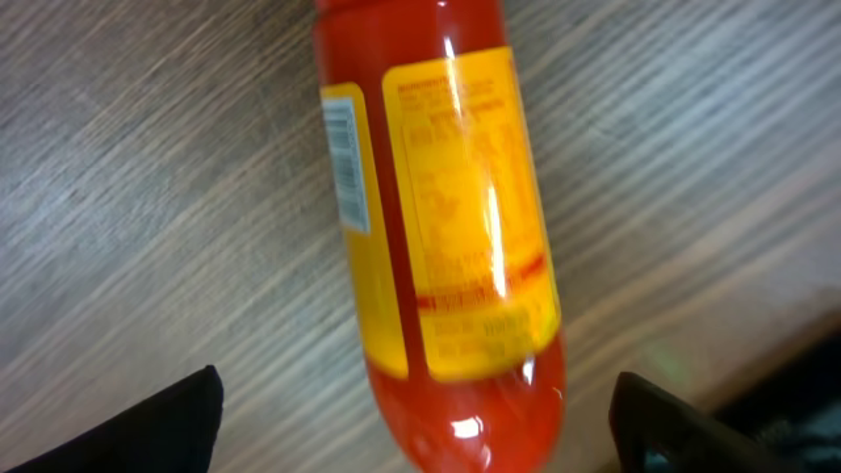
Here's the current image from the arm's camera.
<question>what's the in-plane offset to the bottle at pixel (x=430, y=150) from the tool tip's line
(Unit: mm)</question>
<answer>right by 3 mm and up by 51 mm</answer>
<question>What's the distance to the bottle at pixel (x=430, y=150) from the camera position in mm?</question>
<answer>86 mm</answer>
